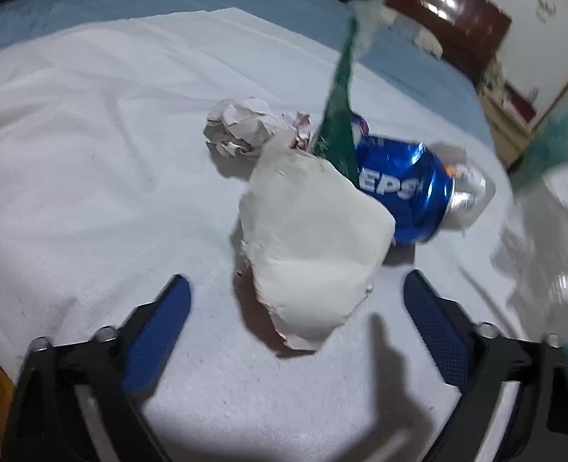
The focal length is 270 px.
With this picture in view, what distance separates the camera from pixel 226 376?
128mm

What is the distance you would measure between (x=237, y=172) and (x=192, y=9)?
1.729ft

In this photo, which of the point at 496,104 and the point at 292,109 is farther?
the point at 496,104

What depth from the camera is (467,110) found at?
66.7cm

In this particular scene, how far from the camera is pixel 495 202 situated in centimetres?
36.5

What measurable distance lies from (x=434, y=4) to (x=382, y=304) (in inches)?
78.30

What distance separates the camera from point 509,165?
135.0cm

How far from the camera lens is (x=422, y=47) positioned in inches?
43.20

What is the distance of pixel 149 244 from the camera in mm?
157

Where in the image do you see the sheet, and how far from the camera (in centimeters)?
[72, 185], 15.0 centimeters

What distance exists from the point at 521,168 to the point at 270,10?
187.6 centimetres

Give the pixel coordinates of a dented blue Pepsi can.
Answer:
(402,190)

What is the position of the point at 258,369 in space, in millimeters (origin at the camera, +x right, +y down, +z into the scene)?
(-15, 77, 136)

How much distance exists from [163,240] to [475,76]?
201.9 cm

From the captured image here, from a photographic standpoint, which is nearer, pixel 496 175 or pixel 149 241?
pixel 149 241

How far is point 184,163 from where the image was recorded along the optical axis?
7.99 inches

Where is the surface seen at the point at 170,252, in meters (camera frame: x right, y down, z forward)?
(-0.071, 0.014, 0.159)

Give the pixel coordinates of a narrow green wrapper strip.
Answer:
(339, 114)

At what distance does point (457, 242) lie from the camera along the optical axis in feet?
0.864

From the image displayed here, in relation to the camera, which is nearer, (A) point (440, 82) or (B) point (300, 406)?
(B) point (300, 406)
